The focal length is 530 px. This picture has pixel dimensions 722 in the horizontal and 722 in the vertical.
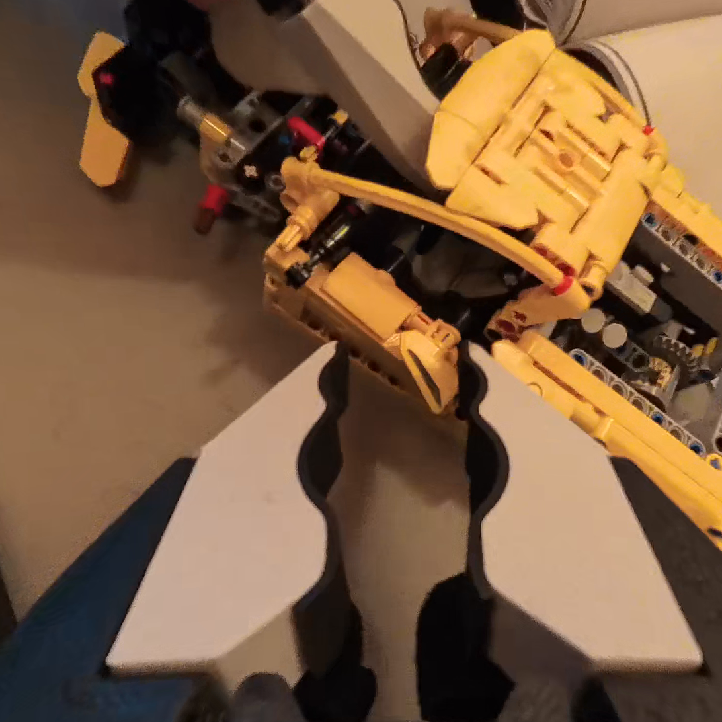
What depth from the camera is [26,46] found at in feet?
0.639

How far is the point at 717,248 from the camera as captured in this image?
178 millimetres

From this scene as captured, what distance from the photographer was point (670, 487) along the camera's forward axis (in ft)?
0.484

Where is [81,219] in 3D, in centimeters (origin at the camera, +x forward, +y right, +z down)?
(18.1, -8.6, -4.3)

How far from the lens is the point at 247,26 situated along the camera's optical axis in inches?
5.96

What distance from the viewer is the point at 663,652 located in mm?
57

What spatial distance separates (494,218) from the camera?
13.5 cm

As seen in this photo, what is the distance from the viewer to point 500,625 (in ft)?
0.215

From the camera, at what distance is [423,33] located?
24.1cm

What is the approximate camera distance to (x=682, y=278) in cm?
18.1
